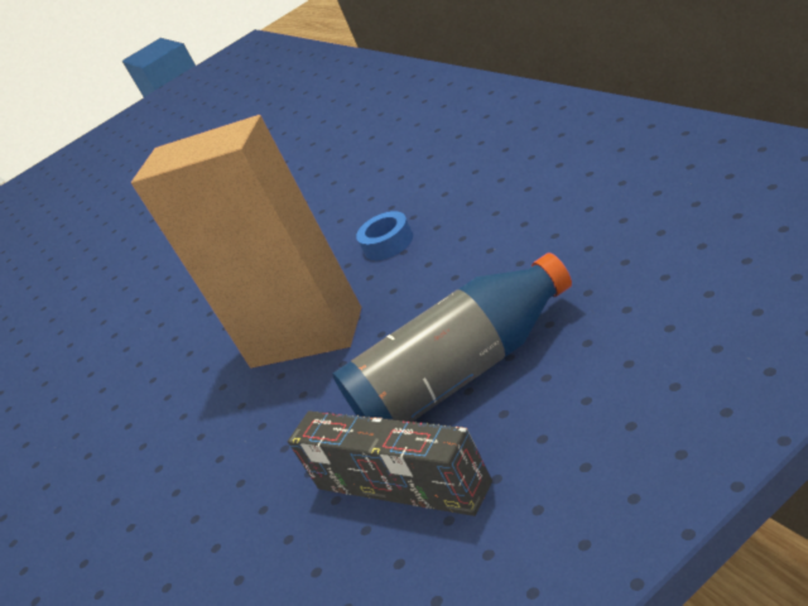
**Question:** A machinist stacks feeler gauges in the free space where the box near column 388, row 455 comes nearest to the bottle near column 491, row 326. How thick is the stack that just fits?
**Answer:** 0.7 centimeters

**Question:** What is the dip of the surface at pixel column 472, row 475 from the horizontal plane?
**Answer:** 90°

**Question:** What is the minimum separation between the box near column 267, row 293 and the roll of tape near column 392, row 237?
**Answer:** 6.8 centimeters

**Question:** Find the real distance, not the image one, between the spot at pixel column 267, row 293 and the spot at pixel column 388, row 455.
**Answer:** 21.8 centimeters

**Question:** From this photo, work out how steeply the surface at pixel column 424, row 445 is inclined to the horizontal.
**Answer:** 0°

